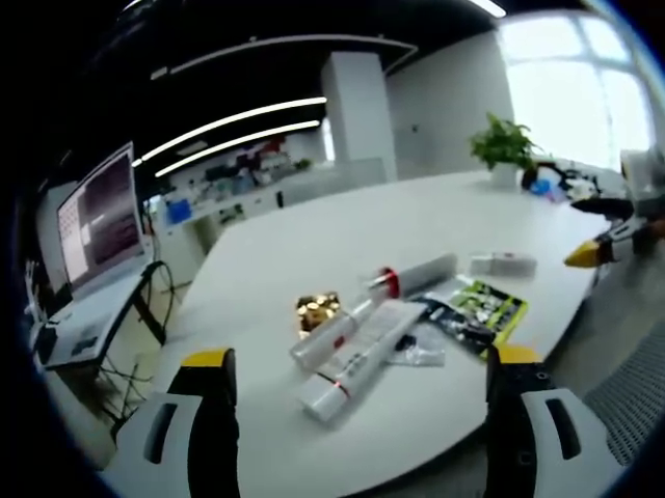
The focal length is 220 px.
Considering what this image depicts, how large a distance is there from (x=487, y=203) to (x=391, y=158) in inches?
95.83

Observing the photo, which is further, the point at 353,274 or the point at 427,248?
the point at 427,248

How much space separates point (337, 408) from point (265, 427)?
0.262ft

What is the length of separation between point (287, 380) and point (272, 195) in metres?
2.234

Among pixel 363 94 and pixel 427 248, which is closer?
pixel 427 248

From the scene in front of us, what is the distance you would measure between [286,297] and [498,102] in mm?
2689

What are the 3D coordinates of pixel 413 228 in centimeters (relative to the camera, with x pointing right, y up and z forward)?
(14.8, 6.9, 54.3)

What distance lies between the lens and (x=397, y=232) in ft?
1.751

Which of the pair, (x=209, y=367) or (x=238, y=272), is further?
(x=238, y=272)

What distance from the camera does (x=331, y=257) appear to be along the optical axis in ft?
1.534

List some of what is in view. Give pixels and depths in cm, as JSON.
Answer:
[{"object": "tabletop", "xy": [312, 259], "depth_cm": 47.6}, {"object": "tubes", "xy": [358, 348], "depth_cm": 21.0}]

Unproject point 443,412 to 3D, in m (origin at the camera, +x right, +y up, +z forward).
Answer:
(0.080, -0.141, 0.150)

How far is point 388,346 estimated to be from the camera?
21.6 centimetres

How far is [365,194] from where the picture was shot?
1053mm

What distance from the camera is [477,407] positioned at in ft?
0.469

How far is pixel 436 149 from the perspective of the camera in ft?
8.712

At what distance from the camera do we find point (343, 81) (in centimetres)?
209.7

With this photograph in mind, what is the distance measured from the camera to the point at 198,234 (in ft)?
7.790
